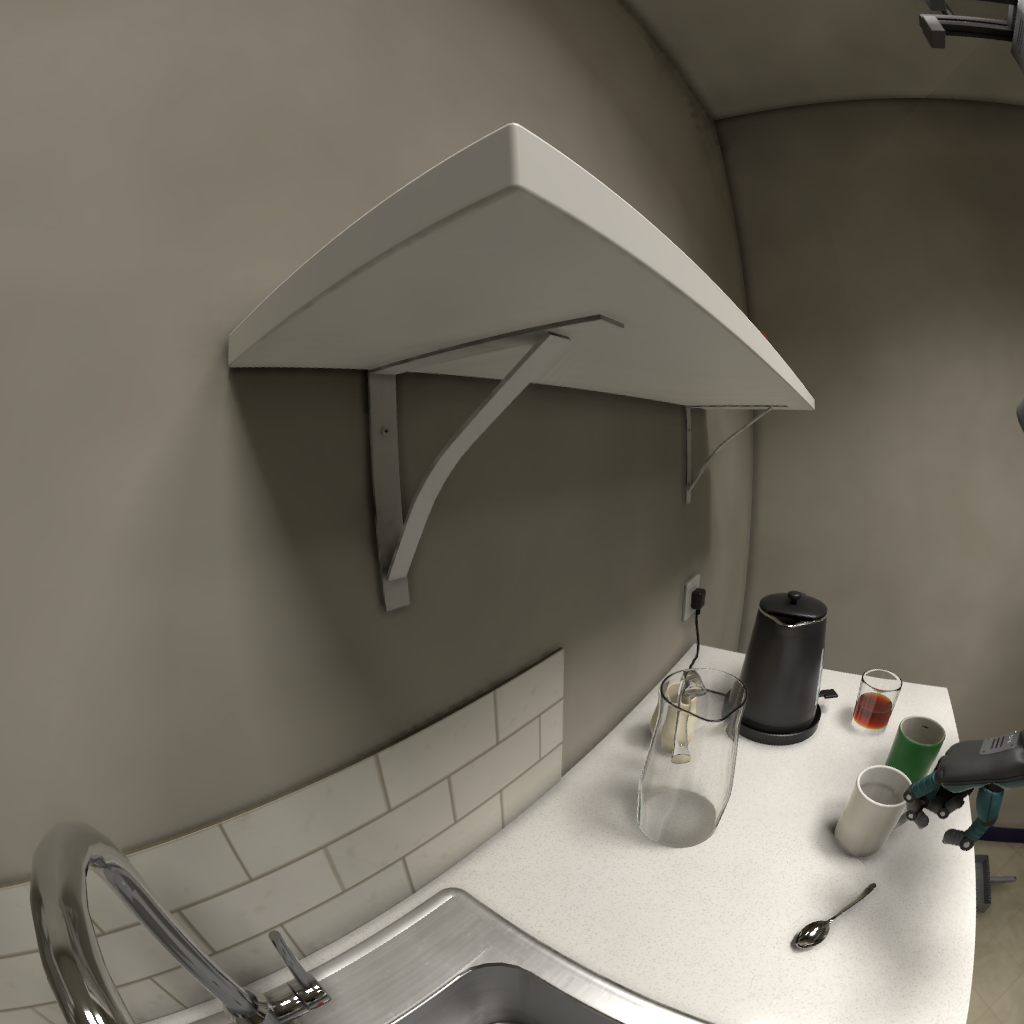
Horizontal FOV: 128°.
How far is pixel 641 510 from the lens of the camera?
0.690 m

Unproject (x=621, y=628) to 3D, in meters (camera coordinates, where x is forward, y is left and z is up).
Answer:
(0.677, -0.169, -0.180)

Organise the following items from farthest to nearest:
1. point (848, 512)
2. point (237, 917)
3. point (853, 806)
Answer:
1. point (848, 512)
2. point (853, 806)
3. point (237, 917)

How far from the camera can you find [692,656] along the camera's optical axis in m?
0.930

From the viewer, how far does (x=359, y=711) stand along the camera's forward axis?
337 millimetres

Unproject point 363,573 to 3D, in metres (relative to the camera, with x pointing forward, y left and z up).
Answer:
(0.335, 0.114, -0.047)

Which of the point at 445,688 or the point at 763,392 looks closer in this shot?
the point at 445,688

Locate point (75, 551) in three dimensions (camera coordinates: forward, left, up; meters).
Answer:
(0.176, 0.250, -0.023)

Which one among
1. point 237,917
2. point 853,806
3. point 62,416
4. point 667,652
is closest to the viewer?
point 62,416

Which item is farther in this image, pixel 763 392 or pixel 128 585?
pixel 763 392

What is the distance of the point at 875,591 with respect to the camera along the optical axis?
109.7 centimetres

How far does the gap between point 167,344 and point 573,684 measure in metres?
0.582

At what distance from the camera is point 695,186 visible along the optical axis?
2.910 ft

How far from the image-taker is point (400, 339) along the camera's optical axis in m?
0.229

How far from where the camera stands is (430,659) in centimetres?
39.3

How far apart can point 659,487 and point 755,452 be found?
809 millimetres

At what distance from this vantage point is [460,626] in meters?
0.418

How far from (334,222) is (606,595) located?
21.76 inches

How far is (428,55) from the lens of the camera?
0.299m

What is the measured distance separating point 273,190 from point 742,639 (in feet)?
5.517

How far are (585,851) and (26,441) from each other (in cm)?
64.8

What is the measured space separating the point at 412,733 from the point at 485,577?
0.541 ft

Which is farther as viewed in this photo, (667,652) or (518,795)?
(667,652)
